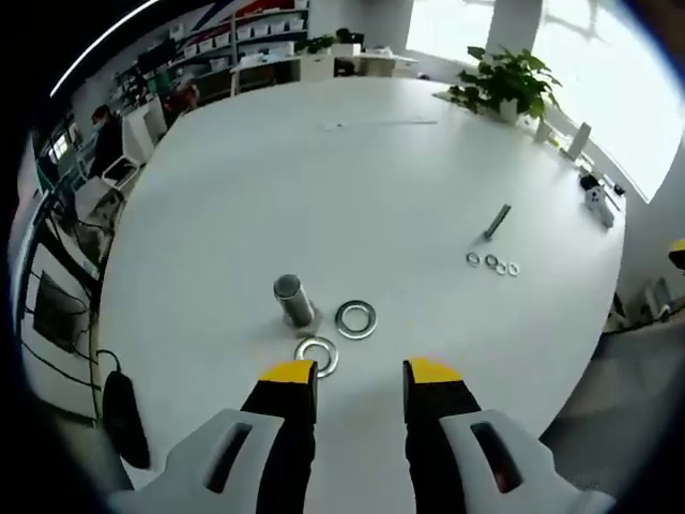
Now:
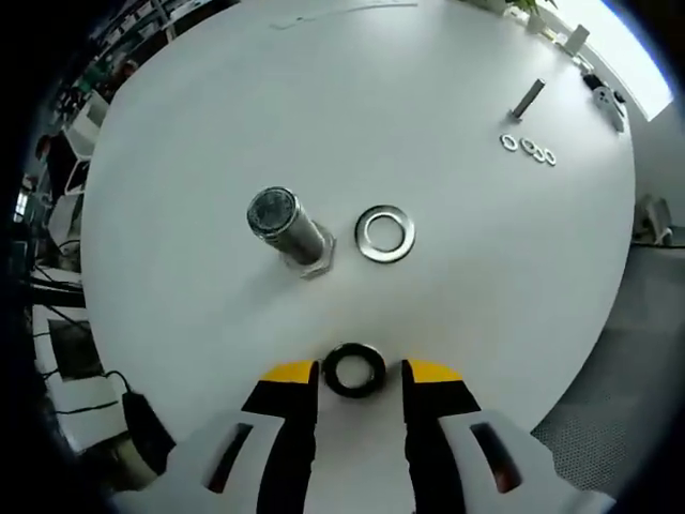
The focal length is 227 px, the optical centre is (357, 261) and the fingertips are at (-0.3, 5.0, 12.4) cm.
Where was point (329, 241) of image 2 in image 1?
[317, 316]
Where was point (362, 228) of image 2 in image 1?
[341, 313]
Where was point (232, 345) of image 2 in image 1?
[223, 367]
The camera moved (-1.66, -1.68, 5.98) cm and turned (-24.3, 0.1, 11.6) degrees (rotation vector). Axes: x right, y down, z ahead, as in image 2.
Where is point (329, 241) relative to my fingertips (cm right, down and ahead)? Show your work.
In image 1: (317, 316)
Lens distortion: too large to triangulate
Depth by eye ~ 13.3 cm
Right of the camera = (x - centre x) * depth / focal length = (329 - 357) * 13.3 / 227 = -1.6 cm
Down from the camera = (y - centre y) * depth / focal length = (241 - 261) * 13.3 / 227 = -1.2 cm
From the fingertips = (right, down, depth) - fingertips = (-1.6, -1.2, 13.3) - (-0.3, 5.0, 12.4) = (-1.3, -6.2, 0.9) cm
If I closed now, would that point be between the fingertips? no
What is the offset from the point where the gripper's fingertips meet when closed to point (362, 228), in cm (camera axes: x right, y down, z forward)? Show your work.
In image 1: (341, 313)
Lens distortion: small
With the camera's turn undone = (341, 313) rotated by (24.3, -0.1, -11.6) degrees = (342, 218)
Disparity in x = 342 - 362 = -20 px
Pixels from centre = 342 - 357 = -15 px
Depth = (focal length * move right - pixels from centre * move ahead) / disparity = (227 * (-1.66) - (-15) * 5.98) / (-20) = (-376.82 - (-89.7)) / (-20) = -287.12 / (-20) = 14.4 cm
Right of the camera = (x - centre x) * depth / focal length = (362 - 357) * 14.4 / 227 = 0.3 cm
Down from the camera = (y - centre y) * depth / focal length = (228 - 261) * 14.4 / 227 = -2.1 cm
From the fingertips = (right, down, depth) - fingertips = (0.3, -2.1, 14.4) - (-0.3, 5.0, 12.4) = (0.6, -7.1, 2.0) cm
If I closed now, would that point be between the fingertips? no
